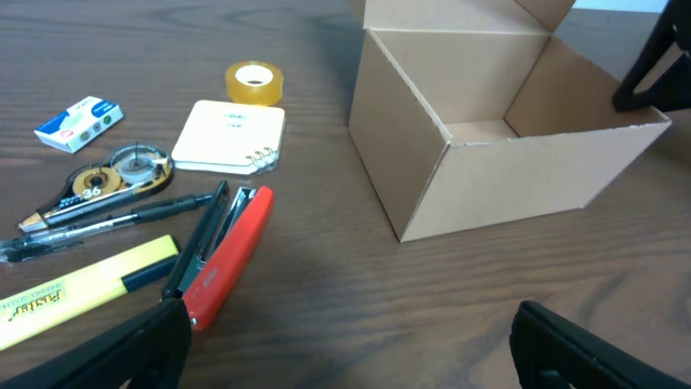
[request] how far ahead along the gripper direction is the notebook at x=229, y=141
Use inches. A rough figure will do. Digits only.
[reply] 8
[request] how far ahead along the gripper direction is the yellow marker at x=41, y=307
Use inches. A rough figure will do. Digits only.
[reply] 3
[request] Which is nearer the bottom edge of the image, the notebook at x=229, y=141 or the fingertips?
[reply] the fingertips
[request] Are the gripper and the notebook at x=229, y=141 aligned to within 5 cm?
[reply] no
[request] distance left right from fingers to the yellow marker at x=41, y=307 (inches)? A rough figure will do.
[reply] left: 6
